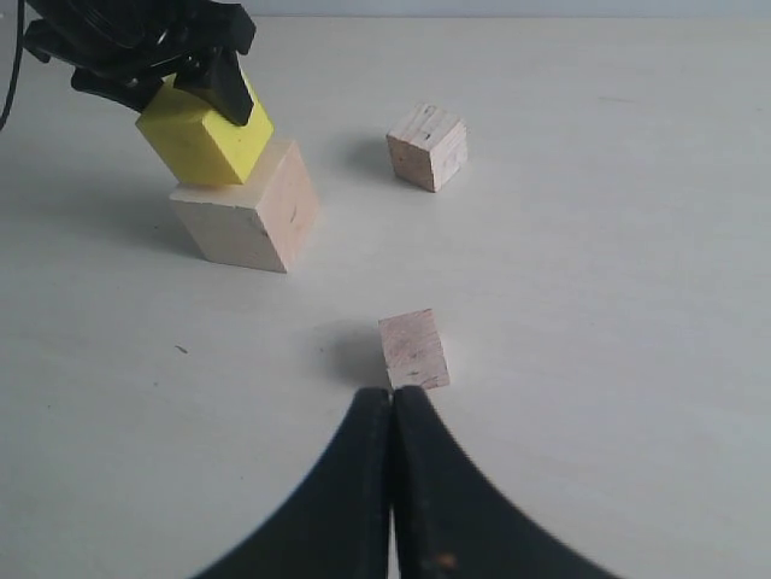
Q: I need the width of the small cube near (427, 141). Answer in cm.
A: Roughly 7.5 cm
